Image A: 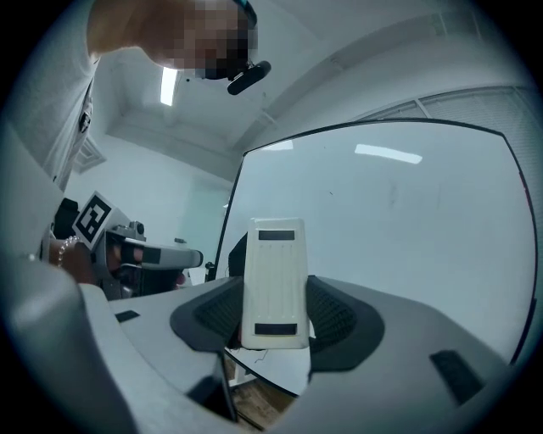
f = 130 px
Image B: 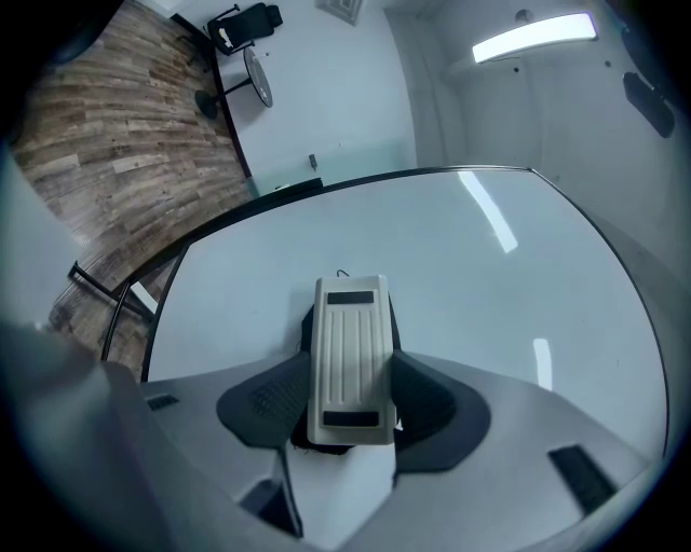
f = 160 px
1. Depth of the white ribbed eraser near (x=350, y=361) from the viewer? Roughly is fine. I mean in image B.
9 cm.
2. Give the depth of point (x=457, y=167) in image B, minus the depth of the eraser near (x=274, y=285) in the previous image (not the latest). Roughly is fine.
17 cm.
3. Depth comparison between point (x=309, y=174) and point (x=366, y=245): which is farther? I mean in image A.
Point (x=309, y=174).
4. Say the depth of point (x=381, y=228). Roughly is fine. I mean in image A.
24 cm.
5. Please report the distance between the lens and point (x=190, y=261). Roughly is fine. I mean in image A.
16 cm.
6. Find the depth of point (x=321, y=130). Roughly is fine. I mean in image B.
155 cm.
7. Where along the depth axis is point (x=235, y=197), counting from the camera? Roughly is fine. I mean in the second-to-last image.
55 cm.
